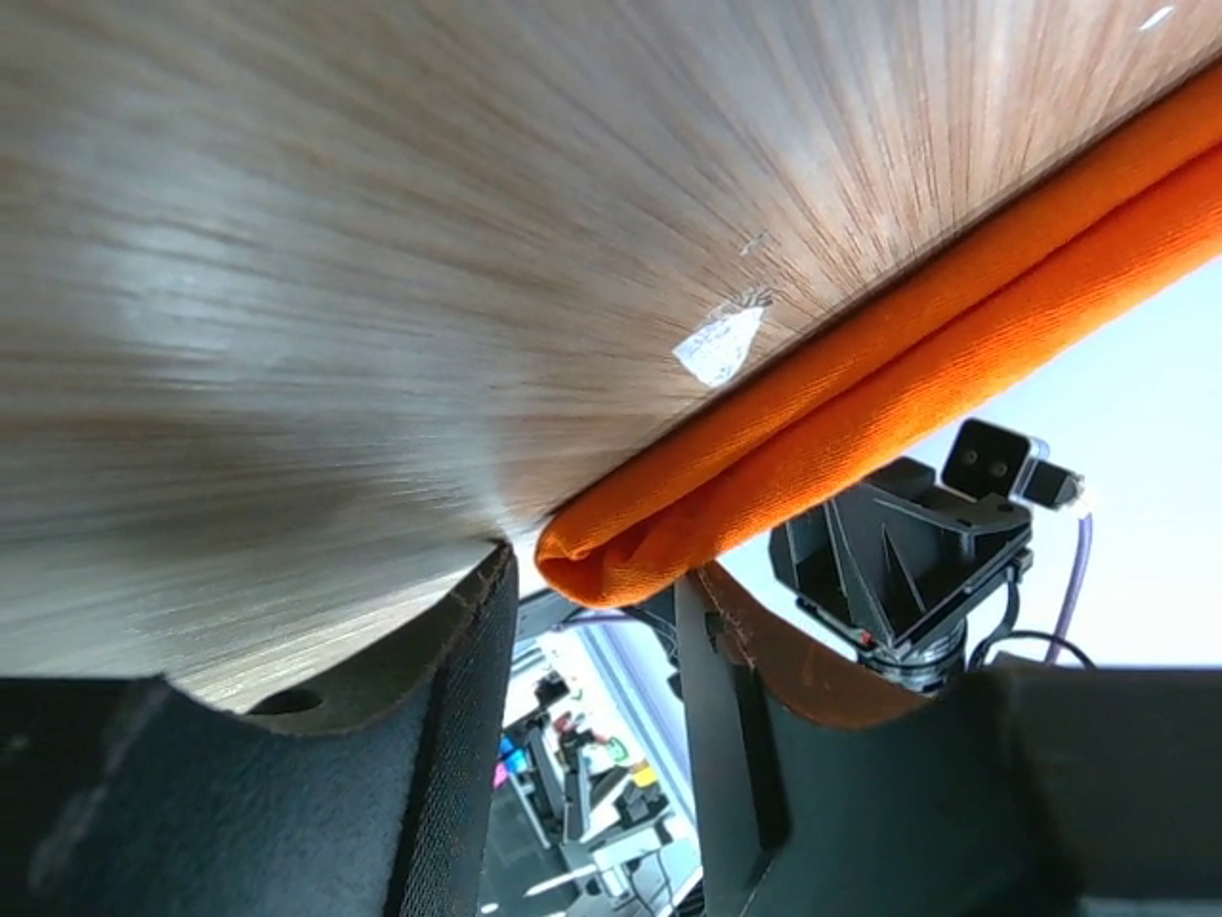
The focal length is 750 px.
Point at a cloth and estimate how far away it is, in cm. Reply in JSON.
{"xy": [1127, 218], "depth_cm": 9.9}
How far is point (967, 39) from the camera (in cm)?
5.2
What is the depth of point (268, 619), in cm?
10.0
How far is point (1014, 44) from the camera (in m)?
0.057
